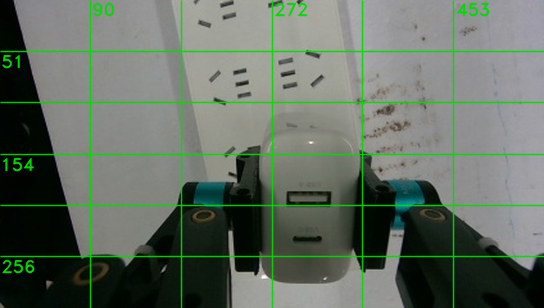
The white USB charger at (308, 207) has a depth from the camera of 88 mm.
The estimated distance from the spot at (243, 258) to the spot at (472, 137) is 152 mm.
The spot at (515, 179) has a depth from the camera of 159 mm.
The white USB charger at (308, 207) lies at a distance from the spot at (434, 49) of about 132 mm.
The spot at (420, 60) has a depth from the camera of 159 mm.
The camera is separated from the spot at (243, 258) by 84 mm.
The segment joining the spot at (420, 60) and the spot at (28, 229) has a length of 312 mm.
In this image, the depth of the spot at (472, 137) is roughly 160 mm.
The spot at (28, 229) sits 224 mm from the camera.
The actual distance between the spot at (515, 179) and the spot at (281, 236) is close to 154 mm.
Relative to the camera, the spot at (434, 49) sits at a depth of 158 mm.
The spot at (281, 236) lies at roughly 91 mm from the camera.
